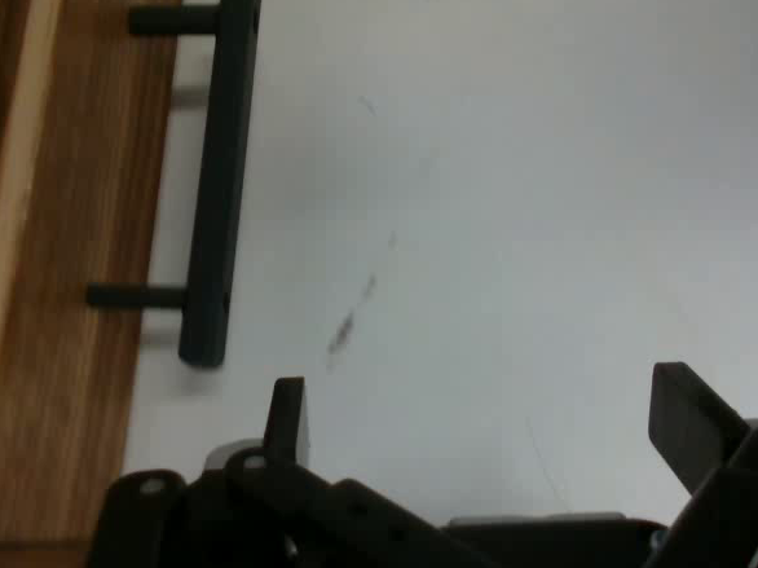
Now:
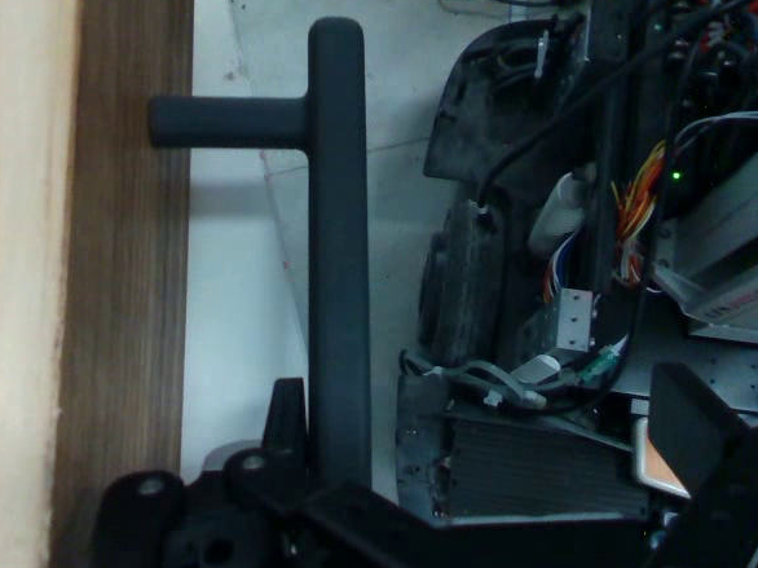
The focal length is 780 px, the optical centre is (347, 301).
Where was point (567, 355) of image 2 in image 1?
out of view
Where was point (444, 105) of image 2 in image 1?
out of view
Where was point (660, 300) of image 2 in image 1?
out of view
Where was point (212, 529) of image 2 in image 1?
moved
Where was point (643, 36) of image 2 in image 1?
out of view
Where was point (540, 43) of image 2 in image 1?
out of view
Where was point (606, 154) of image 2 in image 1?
out of view
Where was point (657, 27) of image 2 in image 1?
out of view
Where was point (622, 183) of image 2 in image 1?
out of view
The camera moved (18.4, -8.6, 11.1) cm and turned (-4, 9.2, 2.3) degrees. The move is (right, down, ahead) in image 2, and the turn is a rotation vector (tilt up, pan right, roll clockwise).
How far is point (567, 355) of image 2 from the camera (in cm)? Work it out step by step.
In image 1: out of view, so can't triangulate
Estimated depth: about 51.4 cm
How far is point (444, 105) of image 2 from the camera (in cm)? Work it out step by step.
In image 1: out of view, so can't triangulate
Estimated depth: about 68.6 cm
